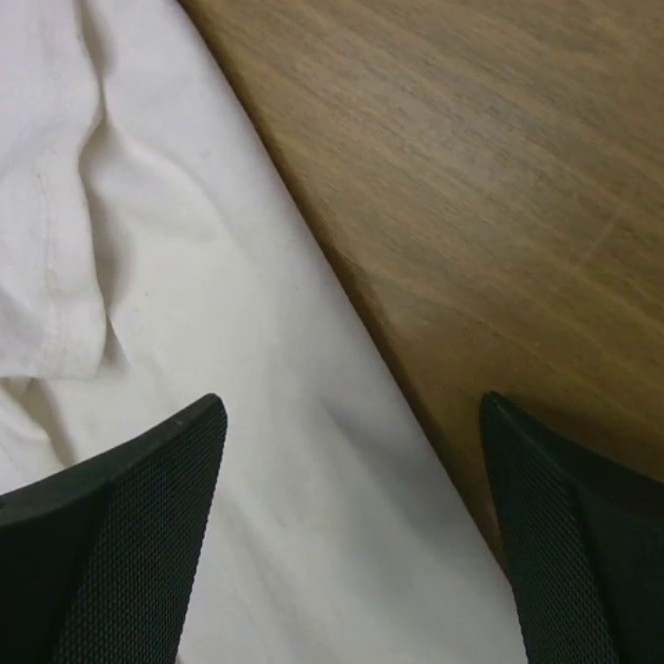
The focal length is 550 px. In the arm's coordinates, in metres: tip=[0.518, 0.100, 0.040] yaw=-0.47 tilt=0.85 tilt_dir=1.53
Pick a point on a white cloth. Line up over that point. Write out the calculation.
White cloth: at (86, 121)
Where the gripper would land: (375, 393)
Gap right in the picture ≈ -0.108 m
Gap up in the picture ≈ 0.091 m
Picture right, in the arm's axes = (cos(yaw), sin(yaw)) = (cos(-0.47), sin(-0.47)) = (0.892, -0.453)
Picture up, in the arm's axes = (-sin(yaw), cos(yaw)) = (0.453, 0.892)
Move = gap right × picture right + gap up × picture up = -0.108 × (0.892, -0.453) + 0.091 × (0.453, 0.892) = (-0.055, 0.130) m
Target = tip + move = (0.518, 0.100) + (-0.055, 0.130) = (0.463, 0.230) m
Distance to move = √((-0.055)² + 0.130²) = 0.141 m
Lined up before moving (within 0.02 m)? 0.141 ≥ 0.02, so no
